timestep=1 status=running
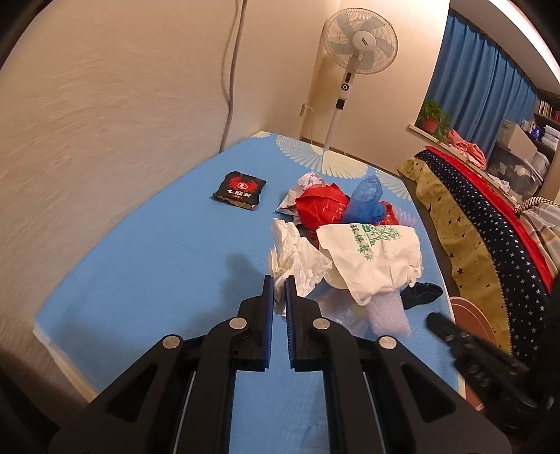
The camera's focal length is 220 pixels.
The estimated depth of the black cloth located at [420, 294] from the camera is 9 inches.
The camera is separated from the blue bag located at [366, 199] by 8 inches.
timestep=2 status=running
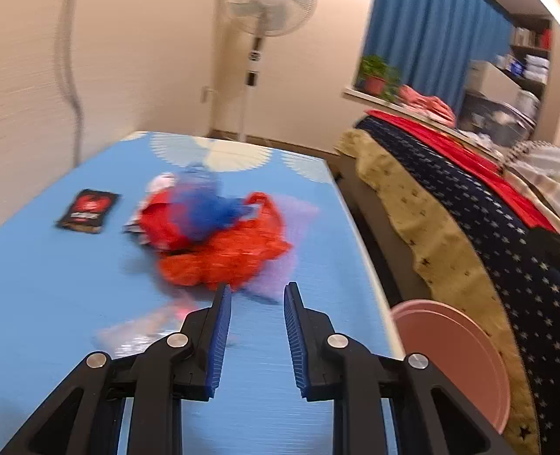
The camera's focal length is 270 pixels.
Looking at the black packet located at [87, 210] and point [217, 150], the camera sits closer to the black packet located at [87, 210].
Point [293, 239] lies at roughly 12 inches from the camera.
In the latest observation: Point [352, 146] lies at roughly 43 inches from the camera.
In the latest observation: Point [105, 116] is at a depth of 16 inches.
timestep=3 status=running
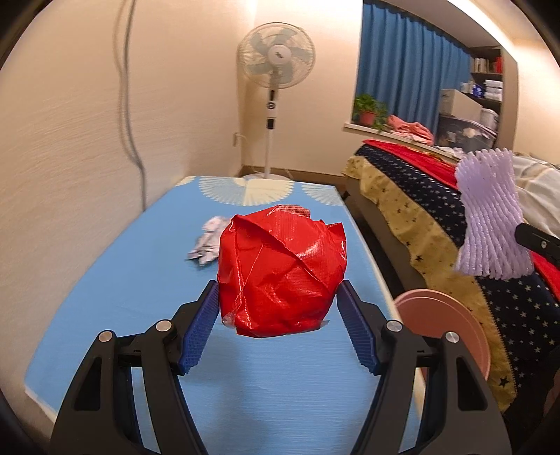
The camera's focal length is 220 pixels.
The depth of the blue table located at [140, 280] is 10 inches.
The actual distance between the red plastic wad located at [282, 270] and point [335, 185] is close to 64 inches.
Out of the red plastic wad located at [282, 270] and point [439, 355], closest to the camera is point [439, 355].
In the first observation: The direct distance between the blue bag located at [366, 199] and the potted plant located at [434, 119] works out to 72 inches.
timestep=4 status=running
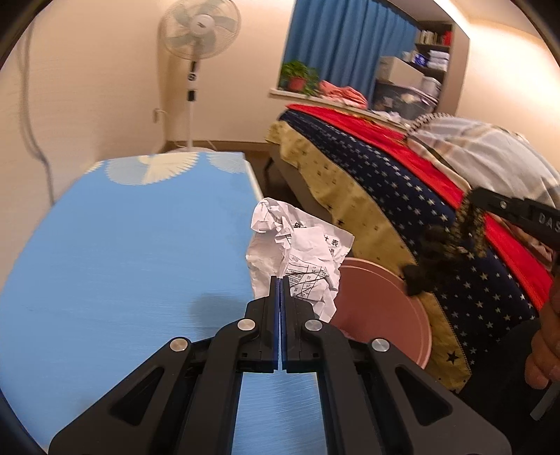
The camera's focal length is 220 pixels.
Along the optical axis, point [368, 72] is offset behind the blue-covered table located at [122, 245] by 62 inches.
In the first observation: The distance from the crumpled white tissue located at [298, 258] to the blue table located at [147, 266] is 6 inches.
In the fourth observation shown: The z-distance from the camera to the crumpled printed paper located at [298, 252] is 6 inches.
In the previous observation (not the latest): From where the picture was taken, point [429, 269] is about 18 inches away.
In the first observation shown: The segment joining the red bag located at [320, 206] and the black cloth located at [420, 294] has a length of 7 inches.
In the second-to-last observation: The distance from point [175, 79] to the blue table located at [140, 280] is 19 inches.
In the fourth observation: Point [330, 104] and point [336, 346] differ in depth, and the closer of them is point [336, 346].
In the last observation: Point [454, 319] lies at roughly 10 inches from the camera.
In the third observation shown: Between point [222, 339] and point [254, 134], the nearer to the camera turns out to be point [222, 339].
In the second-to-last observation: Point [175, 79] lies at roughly 16 inches from the camera.
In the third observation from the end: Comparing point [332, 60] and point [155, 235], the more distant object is point [332, 60].
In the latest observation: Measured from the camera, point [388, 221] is 16 inches away.
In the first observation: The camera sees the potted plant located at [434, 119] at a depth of 51 inches.
